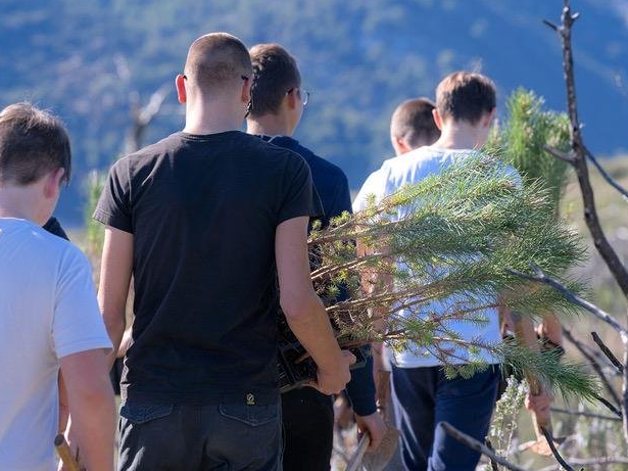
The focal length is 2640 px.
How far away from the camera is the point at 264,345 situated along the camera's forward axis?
25.2 ft

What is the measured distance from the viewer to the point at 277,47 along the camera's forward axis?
9016 millimetres

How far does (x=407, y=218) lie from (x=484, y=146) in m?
2.97

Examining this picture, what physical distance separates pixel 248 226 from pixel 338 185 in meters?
1.60

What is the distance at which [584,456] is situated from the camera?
16.2m

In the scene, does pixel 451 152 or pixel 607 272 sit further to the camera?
pixel 607 272

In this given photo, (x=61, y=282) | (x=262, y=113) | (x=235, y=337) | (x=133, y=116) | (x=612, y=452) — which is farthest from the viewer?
(x=133, y=116)

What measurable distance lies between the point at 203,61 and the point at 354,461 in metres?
1.87

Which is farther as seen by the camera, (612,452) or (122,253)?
(612,452)

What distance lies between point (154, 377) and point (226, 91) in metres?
0.86

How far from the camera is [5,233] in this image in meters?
6.25

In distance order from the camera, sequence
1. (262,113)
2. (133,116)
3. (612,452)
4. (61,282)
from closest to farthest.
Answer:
(61,282) → (262,113) → (612,452) → (133,116)

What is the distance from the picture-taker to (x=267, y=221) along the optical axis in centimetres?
749

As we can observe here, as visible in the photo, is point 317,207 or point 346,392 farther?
point 346,392

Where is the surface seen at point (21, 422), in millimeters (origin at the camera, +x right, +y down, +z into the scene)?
(-692, 443, 6268)

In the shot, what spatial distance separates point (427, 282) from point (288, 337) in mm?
457

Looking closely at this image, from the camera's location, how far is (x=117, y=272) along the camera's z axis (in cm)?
772

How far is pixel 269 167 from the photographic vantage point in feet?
24.4

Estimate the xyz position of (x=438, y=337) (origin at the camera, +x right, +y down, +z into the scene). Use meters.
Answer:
(0.39, 0.32, 8.26)

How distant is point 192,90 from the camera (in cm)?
776

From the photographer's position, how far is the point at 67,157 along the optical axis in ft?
22.3

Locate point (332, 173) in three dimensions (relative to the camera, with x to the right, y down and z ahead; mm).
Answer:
(63, -212, 9021)

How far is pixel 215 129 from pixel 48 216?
3.14 feet
